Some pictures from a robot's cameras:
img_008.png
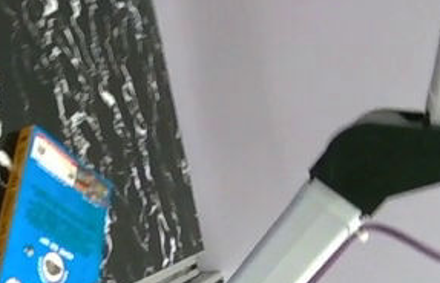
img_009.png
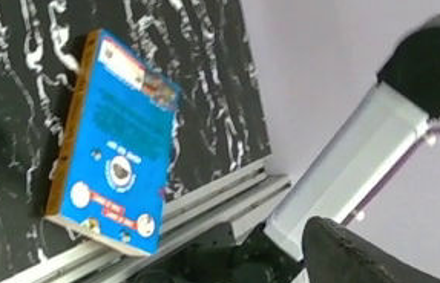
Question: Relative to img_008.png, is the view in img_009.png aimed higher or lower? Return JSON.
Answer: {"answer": "lower"}

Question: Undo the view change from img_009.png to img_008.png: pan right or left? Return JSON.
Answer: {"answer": "left"}

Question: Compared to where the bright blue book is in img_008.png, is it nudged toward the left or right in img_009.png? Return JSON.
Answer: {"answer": "right"}

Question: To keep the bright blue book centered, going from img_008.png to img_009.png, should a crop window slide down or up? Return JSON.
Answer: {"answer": "up"}

